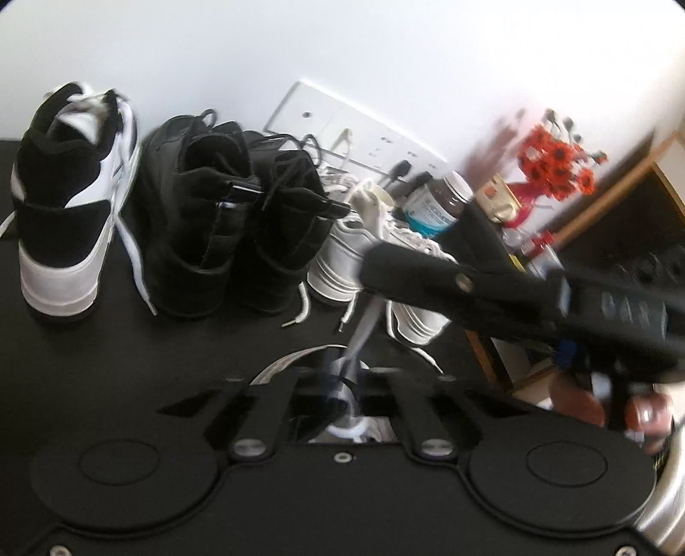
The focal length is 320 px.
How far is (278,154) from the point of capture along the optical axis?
308mm

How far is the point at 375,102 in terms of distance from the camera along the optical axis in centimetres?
47.3

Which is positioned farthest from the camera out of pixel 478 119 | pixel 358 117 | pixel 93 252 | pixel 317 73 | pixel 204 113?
pixel 478 119

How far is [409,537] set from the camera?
0.037 m

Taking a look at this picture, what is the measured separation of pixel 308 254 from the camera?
1.008 feet

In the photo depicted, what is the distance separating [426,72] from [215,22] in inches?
13.73

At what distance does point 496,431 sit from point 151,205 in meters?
0.316

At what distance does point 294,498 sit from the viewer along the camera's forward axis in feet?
0.151

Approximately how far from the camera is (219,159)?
0.804 ft

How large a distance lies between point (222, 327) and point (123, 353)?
0.351 feet

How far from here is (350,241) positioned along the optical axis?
366mm

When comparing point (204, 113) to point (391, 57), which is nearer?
point (204, 113)

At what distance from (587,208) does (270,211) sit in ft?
5.667

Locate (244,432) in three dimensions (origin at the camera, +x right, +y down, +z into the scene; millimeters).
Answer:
(-22, 35, 63)

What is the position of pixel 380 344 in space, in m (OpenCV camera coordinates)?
(0.053, 0.093, 0.445)

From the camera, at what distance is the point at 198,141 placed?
0.802 feet

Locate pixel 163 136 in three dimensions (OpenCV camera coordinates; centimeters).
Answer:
(-20.0, -15.9, 29.1)

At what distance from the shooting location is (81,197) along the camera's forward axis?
13.8 cm

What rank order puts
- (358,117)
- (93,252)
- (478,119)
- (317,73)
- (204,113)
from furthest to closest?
(478,119) > (358,117) > (317,73) > (204,113) > (93,252)

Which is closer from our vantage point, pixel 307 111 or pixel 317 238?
pixel 317 238

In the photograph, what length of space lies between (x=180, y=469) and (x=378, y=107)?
1.809ft

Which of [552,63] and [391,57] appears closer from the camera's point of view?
[391,57]

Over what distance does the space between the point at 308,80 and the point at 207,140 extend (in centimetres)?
22.5
